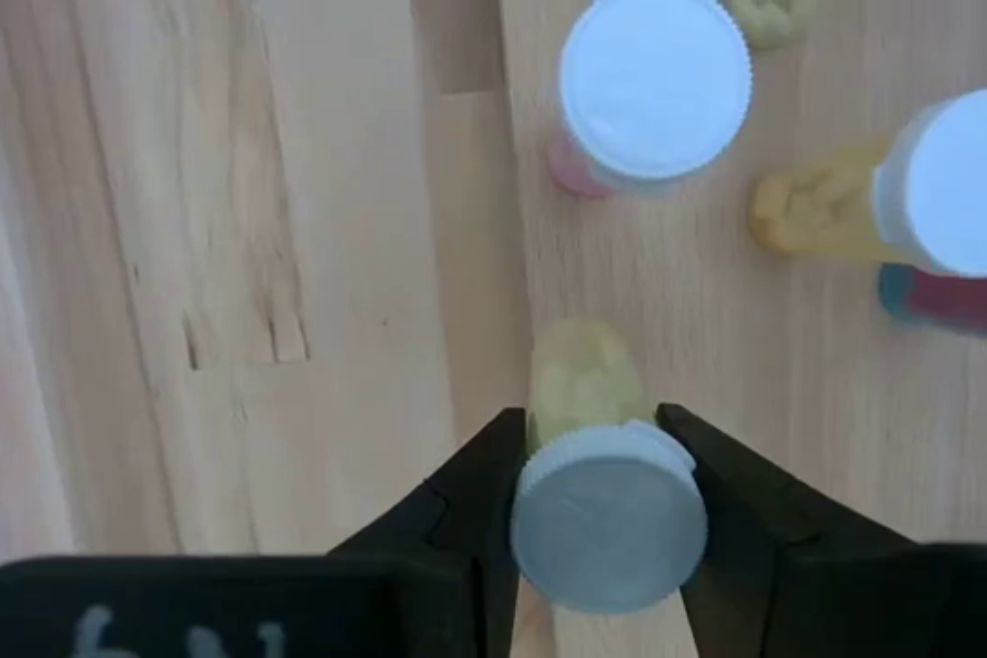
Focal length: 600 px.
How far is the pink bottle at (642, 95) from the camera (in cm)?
8.0
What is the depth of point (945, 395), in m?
0.152
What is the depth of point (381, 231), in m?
0.186
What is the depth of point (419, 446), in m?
0.196
